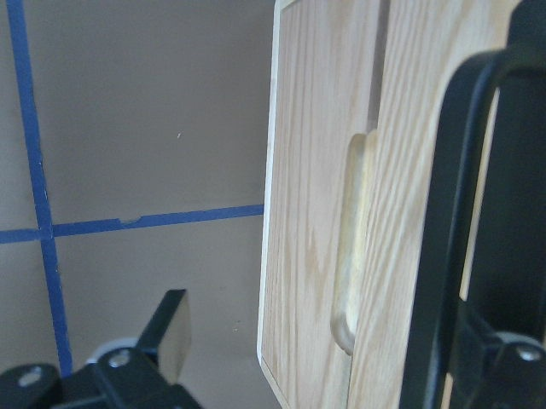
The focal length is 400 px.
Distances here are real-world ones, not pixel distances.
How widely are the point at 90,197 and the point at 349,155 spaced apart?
0.694 ft

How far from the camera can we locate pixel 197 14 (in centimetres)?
31.4

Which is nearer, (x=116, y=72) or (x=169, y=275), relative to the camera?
(x=116, y=72)

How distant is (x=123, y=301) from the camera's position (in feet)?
1.123

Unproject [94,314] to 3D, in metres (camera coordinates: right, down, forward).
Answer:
(-0.157, 0.095, 0.336)

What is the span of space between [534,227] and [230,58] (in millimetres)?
273

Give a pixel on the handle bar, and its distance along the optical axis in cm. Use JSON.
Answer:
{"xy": [444, 213], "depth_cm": 11.5}

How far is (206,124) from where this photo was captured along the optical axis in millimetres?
335

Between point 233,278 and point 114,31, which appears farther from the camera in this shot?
point 233,278

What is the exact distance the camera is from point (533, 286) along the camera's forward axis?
0.120m

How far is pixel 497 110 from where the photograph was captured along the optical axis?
124 millimetres

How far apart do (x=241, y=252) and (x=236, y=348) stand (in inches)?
3.85

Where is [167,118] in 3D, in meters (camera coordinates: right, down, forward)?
(-0.091, -0.068, 0.323)

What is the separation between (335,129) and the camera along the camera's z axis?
0.781ft

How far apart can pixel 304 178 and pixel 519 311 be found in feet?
0.571

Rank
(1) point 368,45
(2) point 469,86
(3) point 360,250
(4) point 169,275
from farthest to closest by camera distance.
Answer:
(4) point 169,275, (3) point 360,250, (1) point 368,45, (2) point 469,86

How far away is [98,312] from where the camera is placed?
33.7 cm

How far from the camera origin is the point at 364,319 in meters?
0.214
